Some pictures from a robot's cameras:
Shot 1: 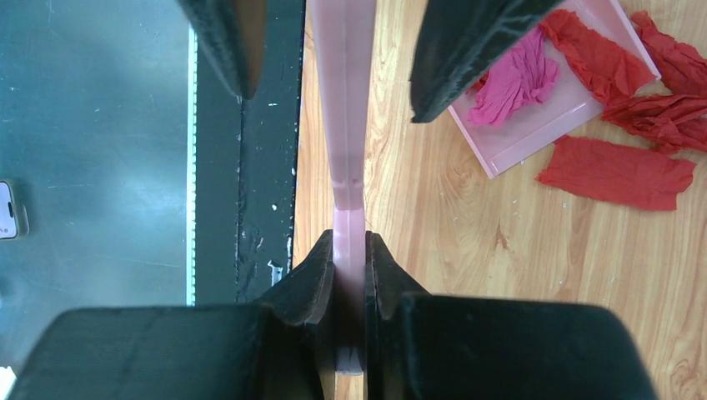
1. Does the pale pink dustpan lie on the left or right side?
right
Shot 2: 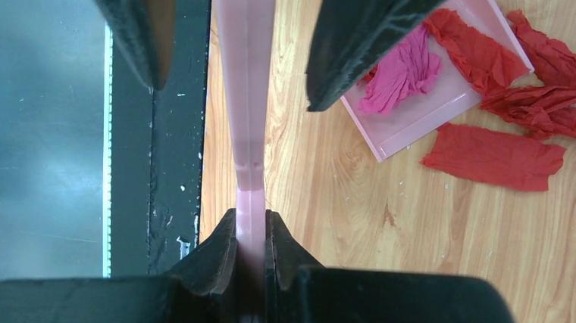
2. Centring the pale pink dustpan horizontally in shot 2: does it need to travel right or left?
left
